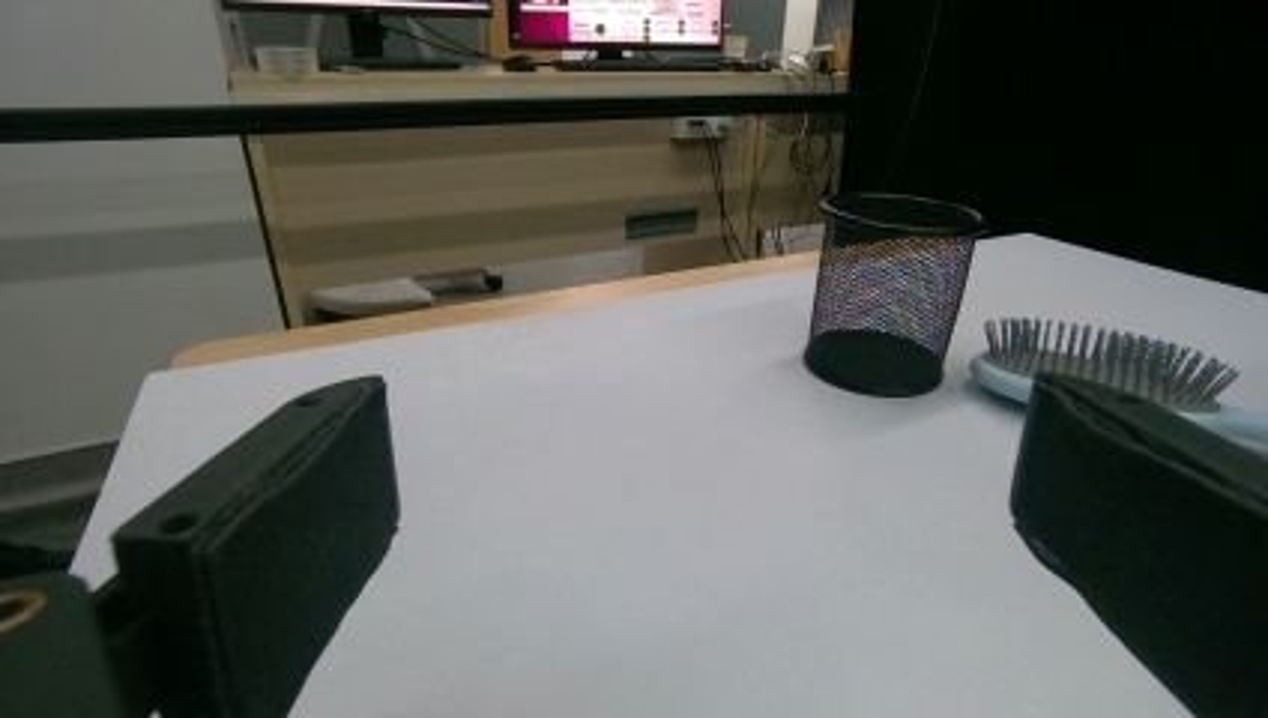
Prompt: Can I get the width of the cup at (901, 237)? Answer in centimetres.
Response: 8 cm

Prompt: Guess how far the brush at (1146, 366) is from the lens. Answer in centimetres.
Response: That's 35 cm.

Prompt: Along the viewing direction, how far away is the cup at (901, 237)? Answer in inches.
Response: Depth: 13 in.

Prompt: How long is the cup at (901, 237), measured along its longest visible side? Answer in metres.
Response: Probably 0.13 m.

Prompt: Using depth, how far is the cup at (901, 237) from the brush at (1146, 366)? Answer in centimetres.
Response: ~16 cm

